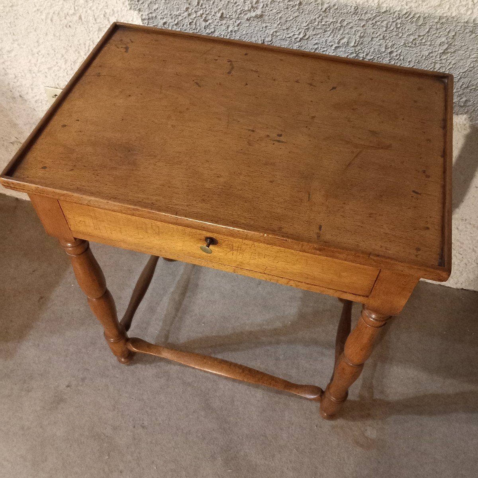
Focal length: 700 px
- I need to know which of the surface at (x=249, y=259) and the turned wooden leg at (x=98, y=295) is farther from the camera.
- The more distant is the turned wooden leg at (x=98, y=295).
- Depth estimate for the drawer at (x=220, y=253), please.
- That's 1.21 metres.
- What is the true 3D distance from the turned wooden leg at (x=98, y=295) to the surface at (x=340, y=100)?
- Roughly 0.62 metres in a straight line.
- Depth estimate for the surface at (x=468, y=369), please.
- It's about 1.74 metres away.
- Could you estimate how far the surface at (x=77, y=40) is from the camera?
- It's about 1.55 metres away.
- What distance separates the surface at (x=340, y=100) from the camera?
- It's roughly 1.30 metres from the lens.
- Distance of the surface at (x=77, y=40) relative to the drawer at (x=220, y=253)?
- Close to 0.66 metres.
